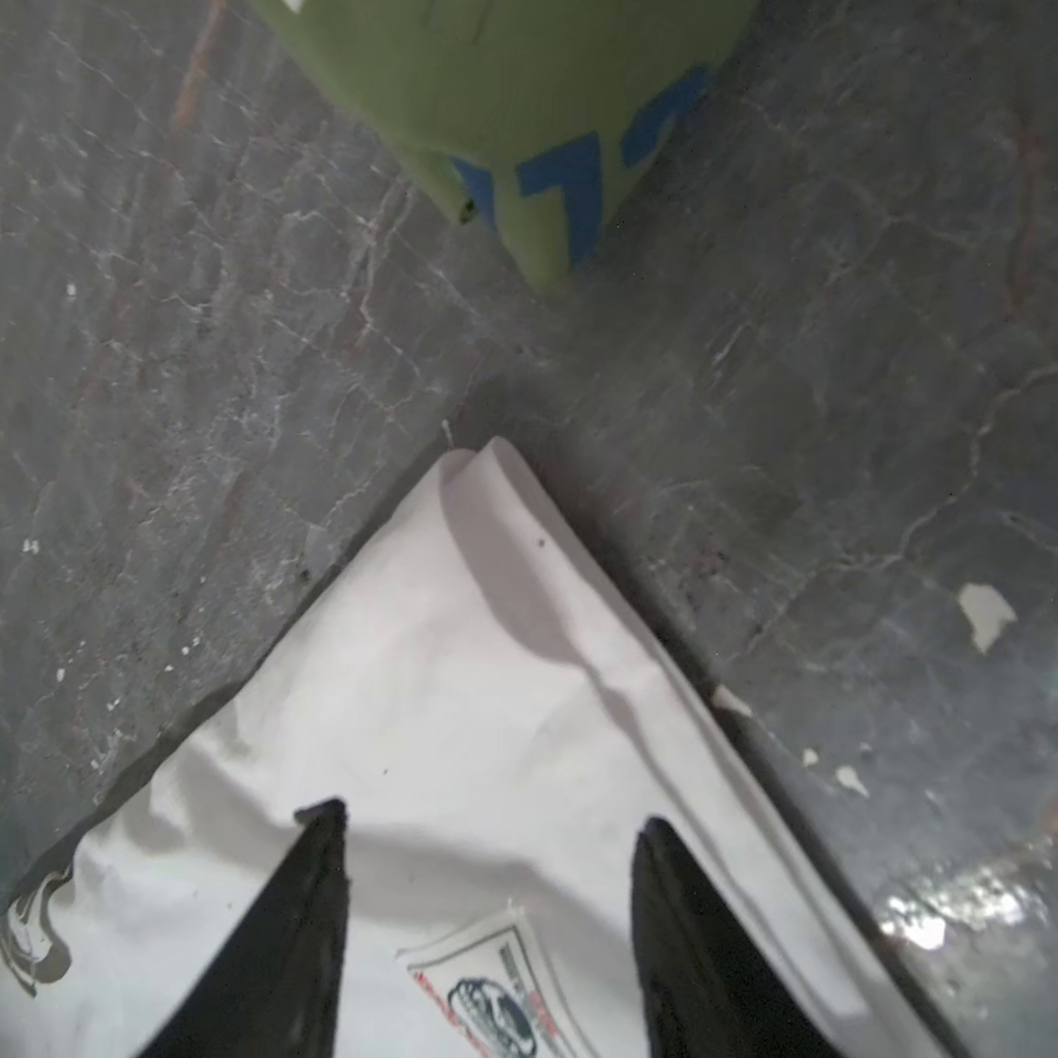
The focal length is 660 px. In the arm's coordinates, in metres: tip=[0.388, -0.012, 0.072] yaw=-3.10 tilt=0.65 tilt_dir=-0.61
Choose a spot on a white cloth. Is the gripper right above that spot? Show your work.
White cloth: pixel (468, 695)
Going straight down, the gripper lands at: (637, 709)
Error right in the picture: about -0.039 m
Error up in the picture: about -0.003 m
Picture right, in the arm's axes = (cos(yaw), sin(yaw)) = (cos(-3.10), sin(-3.10)) = (-0.999, -0.042)
Picture up, in the arm's axes = (-sin(yaw), cos(yaw)) = (0.042, -0.999)
Move = error right * picture right + error up * picture up = -0.039 * (-0.999, -0.042) + (-0.003) * (0.042, -0.999) = (0.039, 0.005) m
Target = tip + move = (0.388, -0.012) + (0.039, 0.005) = (0.427, -0.007) m
Distance to move = sqrt(0.039^2 + 0.005^2) = 0.039 m
Lined up (within 0.02 m)? 0.039 >= 0.02, so no
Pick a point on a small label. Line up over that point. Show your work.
Small label: pixel (482, 973)
Going straight down, the gripper lands at: (637, 709)
Error right in the picture: about -0.038 m
Error up in the picture: about -0.070 m
Picture right, in the arm's axes = (cos(yaw), sin(yaw)) = (cos(-3.10), sin(-3.10)) = (-0.999, -0.042)
Picture up, in the arm's axes = (-sin(yaw), cos(yaw)) = (0.042, -0.999)
Move = error right * picture right + error up * picture up = -0.038 * (-0.999, -0.042) + (-0.070) * (0.042, -0.999) = (0.035, 0.072) m
Target = tip + move = (0.388, -0.012) + (0.035, 0.072) = (0.423, 0.060) m
Distance to move = sqrt(0.035^2 + 0.072^2) = 0.080 m
Lined up before the move (within 0.02 m)? 0.080 >= 0.02, so no
